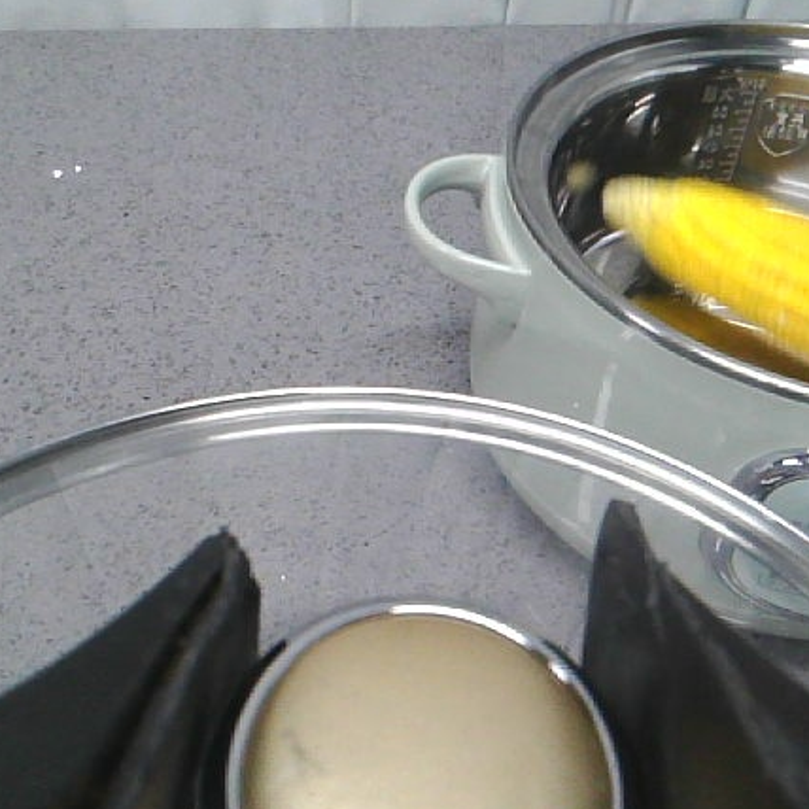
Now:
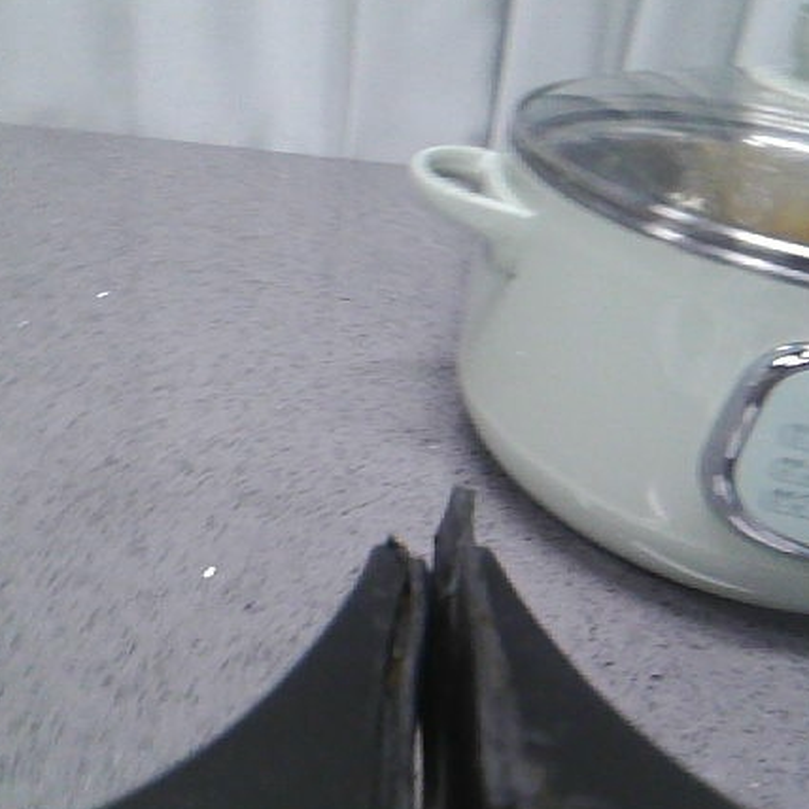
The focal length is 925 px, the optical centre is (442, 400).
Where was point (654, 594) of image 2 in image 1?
hidden
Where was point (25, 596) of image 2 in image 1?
hidden
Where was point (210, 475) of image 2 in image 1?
[237, 507]
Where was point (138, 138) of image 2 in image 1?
[129, 31]
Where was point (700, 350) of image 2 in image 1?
[698, 446]
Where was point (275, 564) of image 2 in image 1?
[303, 612]
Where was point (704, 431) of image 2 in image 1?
hidden
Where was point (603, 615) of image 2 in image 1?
hidden
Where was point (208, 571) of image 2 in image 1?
hidden
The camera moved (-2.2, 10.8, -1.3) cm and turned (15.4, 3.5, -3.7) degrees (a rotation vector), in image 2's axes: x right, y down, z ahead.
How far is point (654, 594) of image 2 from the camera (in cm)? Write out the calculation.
Match in image 1: hidden, so can't triangulate
Depth by eye ≈ 33.9 cm
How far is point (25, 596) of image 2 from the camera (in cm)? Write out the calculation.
Match in image 1: hidden, so can't triangulate
Depth by eye ≈ 29.7 cm
